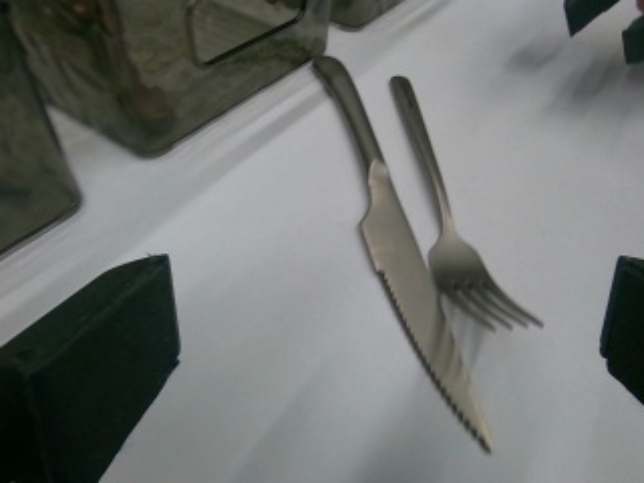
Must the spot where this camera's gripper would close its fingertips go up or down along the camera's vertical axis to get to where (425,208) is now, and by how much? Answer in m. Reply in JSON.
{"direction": "up", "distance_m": 0.023}

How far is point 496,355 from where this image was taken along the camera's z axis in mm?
154

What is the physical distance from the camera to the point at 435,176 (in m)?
0.210

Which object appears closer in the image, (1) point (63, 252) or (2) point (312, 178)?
(1) point (63, 252)

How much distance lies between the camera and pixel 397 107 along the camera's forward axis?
0.823ft

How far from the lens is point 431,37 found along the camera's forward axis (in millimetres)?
316

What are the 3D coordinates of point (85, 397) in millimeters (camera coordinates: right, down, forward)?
(-33, 22, 63)

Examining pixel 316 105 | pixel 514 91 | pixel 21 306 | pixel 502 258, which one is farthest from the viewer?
pixel 514 91

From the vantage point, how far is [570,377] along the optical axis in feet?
0.493

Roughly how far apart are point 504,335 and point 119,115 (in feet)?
0.600

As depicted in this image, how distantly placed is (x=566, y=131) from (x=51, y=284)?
271 mm

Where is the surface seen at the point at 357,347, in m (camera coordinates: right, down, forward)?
(0.013, 0.037, 0.153)

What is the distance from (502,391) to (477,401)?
0.010 meters

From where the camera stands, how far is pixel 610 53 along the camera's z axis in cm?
32.7

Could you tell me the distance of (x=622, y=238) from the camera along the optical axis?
0.197m

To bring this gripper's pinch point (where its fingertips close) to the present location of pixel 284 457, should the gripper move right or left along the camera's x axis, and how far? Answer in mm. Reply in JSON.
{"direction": "left", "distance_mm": 28}

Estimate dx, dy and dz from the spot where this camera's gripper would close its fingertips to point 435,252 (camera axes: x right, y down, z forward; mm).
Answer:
(31, -3, 68)

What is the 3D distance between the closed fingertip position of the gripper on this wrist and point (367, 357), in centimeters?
5.0

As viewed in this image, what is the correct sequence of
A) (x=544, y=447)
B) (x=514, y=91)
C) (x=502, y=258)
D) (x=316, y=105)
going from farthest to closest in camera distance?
(x=514, y=91) → (x=316, y=105) → (x=502, y=258) → (x=544, y=447)

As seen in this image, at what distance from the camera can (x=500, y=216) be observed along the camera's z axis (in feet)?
0.656

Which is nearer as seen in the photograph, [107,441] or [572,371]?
[107,441]

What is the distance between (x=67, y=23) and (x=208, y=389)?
0.486 ft

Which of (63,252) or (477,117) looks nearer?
(63,252)

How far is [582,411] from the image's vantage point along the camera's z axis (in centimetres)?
14.2

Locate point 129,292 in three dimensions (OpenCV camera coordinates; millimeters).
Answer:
(-31, 8, 73)

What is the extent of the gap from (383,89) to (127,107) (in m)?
0.145

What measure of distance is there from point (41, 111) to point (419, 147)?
0.532 ft
